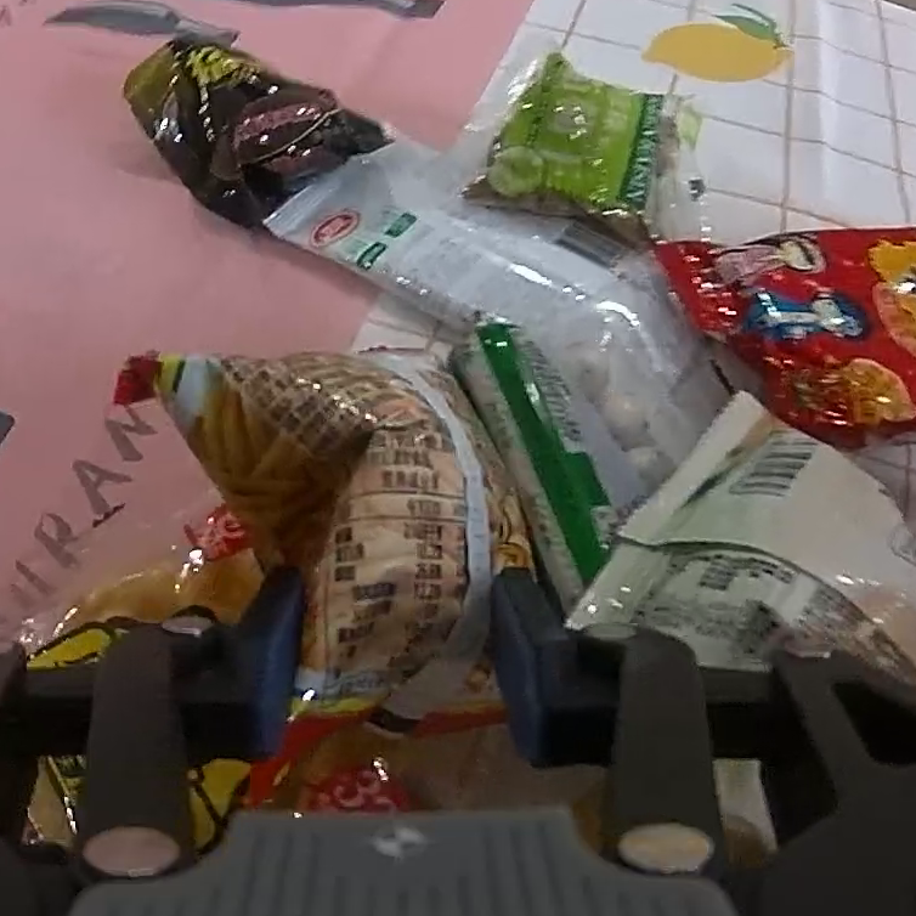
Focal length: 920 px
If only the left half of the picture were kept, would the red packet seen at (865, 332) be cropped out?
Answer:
yes
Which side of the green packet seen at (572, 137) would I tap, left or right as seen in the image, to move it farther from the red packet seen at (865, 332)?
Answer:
right
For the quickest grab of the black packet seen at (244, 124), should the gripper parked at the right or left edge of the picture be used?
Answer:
left
